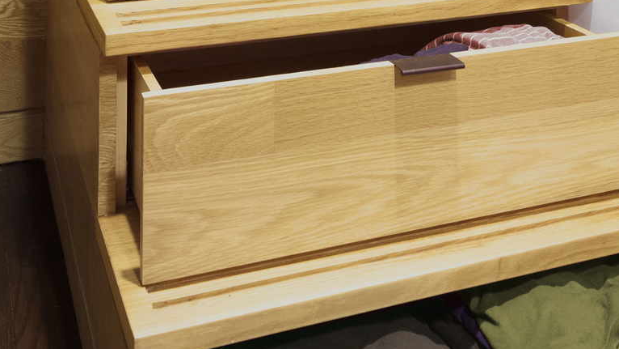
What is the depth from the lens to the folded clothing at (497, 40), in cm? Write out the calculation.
Opposite edges: (417, 52), (561, 36)
Real size across the view ≈ 18.5 cm
Apparent size = √((561 − 417)² + (52 − 36)²) = 145 px
Focal length ≈ 970 px
Distance from the camera = focal length × real size ÷ apparent size = 970 × 18.5 ÷ 145 = 123.8 cm
